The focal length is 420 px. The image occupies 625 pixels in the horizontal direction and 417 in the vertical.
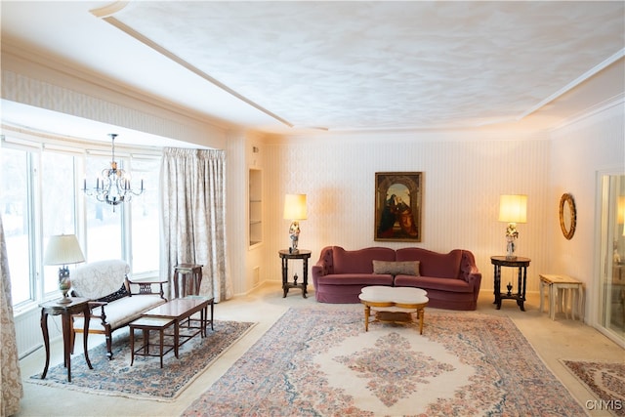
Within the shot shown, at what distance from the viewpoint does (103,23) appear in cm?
251

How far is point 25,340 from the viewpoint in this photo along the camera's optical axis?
4477mm

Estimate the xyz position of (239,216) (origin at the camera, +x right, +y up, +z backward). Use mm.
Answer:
(-1187, -127, -6906)

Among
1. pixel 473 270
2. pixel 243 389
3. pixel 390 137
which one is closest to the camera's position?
pixel 243 389

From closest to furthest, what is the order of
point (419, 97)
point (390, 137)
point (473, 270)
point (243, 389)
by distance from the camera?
point (243, 389) → point (419, 97) → point (473, 270) → point (390, 137)

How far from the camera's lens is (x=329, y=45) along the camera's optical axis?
2.96 m

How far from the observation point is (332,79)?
12.7 ft

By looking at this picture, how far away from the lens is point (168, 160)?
21.1ft

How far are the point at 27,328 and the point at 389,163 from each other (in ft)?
18.5

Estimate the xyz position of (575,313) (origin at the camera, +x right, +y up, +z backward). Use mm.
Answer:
(3584, -1436, -5766)

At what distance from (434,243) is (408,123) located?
2.20 meters

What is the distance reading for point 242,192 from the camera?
6.88 metres

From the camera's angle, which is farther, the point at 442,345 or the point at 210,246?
the point at 210,246

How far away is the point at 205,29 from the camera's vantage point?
2691 millimetres

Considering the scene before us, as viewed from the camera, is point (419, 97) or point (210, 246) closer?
point (419, 97)

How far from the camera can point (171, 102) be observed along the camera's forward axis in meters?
4.76

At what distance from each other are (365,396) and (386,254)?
12.3ft

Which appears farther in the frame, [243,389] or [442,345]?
[442,345]

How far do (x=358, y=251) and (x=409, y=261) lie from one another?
0.87 m

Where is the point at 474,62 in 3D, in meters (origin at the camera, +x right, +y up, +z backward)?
(1.29, 1.16, -3.37)

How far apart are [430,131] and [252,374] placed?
16.0 feet

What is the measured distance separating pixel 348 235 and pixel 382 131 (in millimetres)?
1930

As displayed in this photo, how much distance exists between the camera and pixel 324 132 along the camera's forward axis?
7355 mm
